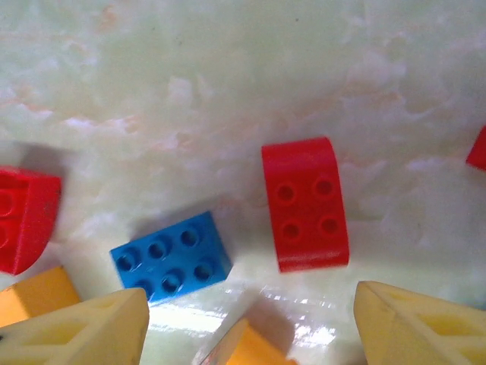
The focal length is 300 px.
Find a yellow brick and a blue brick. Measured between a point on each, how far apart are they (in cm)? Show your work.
Yellow brick: at (48, 292), depth ≈ 14.4 cm
Blue brick: at (181, 258), depth ≈ 13.4 cm
Difference across the image ≈ 7.1 cm
Depth difference = 14.4 − 13.4 = 1.0 cm
Total distance = √(difference across the image² + depth difference²) = √(7.1² + 1.0²) = 7.2 cm
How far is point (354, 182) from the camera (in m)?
0.144
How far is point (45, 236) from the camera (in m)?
0.152
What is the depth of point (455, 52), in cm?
13.8
